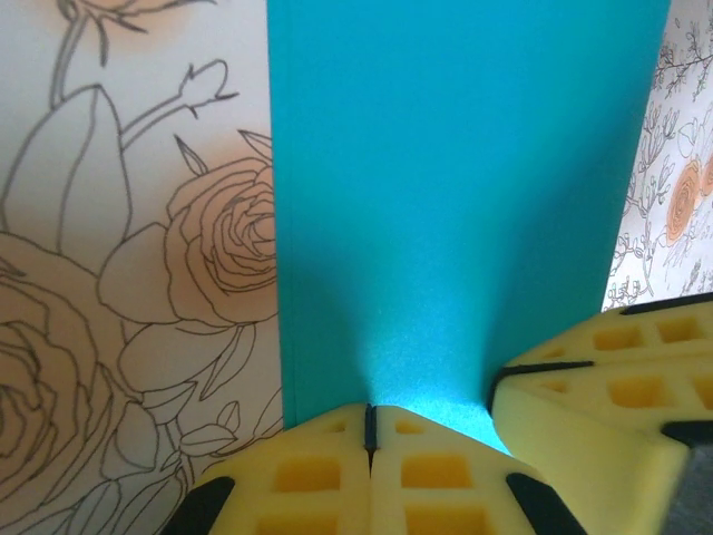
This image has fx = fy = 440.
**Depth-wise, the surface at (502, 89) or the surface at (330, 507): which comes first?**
The surface at (330, 507)

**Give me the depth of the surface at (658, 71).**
~14.8 cm

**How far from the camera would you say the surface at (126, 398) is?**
~6.1 cm

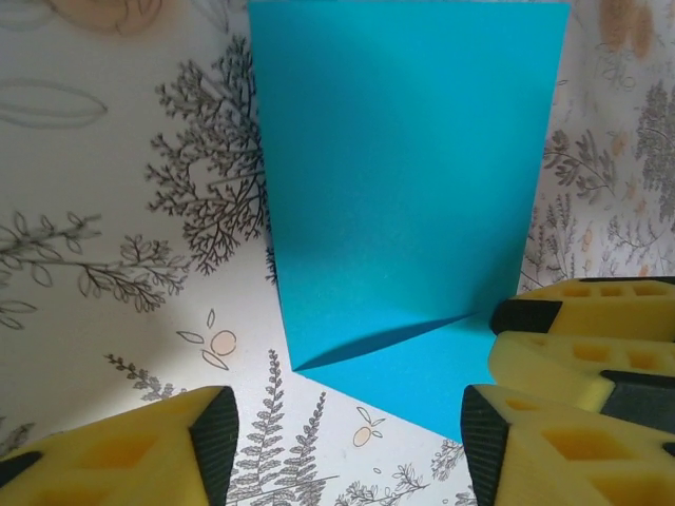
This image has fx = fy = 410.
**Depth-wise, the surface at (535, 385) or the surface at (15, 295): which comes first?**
The surface at (15, 295)

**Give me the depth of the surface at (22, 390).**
~8.6 cm

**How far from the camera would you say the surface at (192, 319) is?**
~10.6 cm

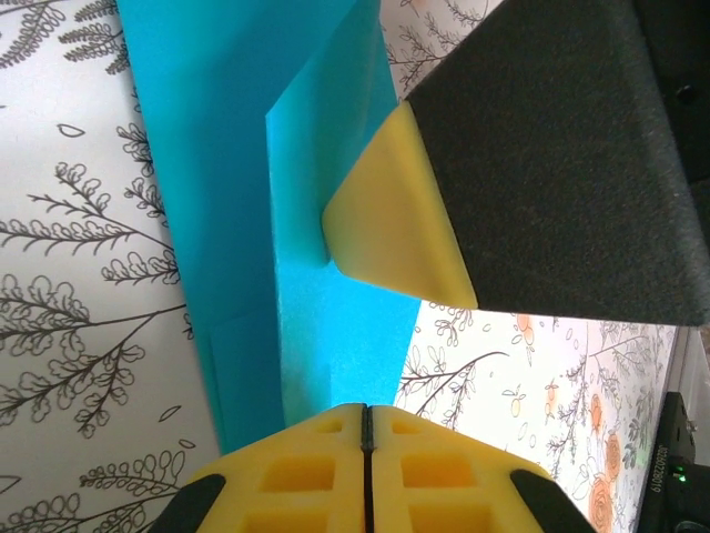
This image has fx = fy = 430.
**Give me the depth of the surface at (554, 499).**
~5.7 cm

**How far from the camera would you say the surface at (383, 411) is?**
~8.5 cm

